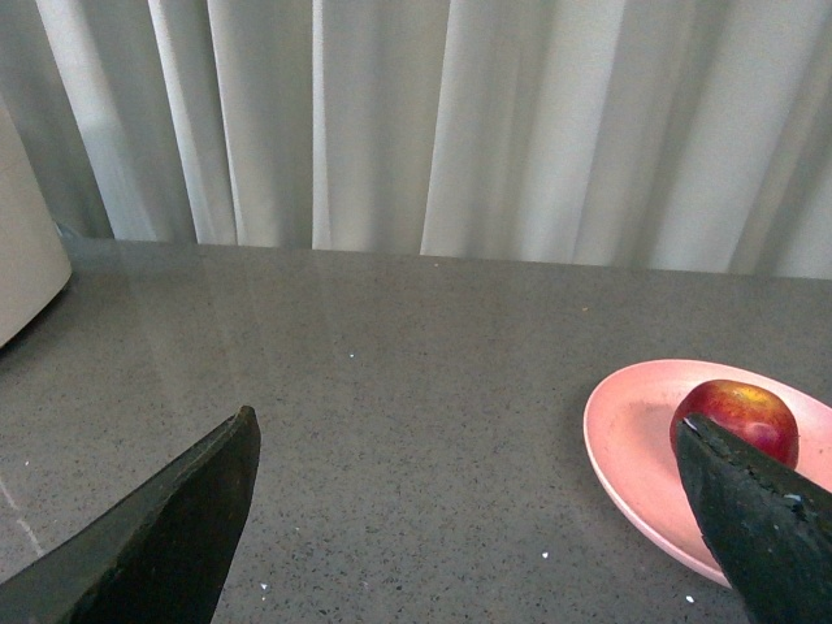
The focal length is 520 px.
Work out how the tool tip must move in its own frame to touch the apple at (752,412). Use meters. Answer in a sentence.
The gripper should go 0.220 meters right, 0.160 meters down and 0.193 meters forward.
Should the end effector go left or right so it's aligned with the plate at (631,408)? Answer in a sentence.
Horizontally, the plate at (631,408) is offset from the gripper to the right.
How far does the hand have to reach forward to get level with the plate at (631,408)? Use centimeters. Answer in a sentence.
The approach-axis offset between the TCP and the plate at (631,408) is 27.7 centimeters.
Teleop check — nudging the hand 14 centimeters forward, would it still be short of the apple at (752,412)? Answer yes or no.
Yes
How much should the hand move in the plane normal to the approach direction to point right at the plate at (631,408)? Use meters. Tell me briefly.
You'd move 0.182 meters right and 0.226 meters down.
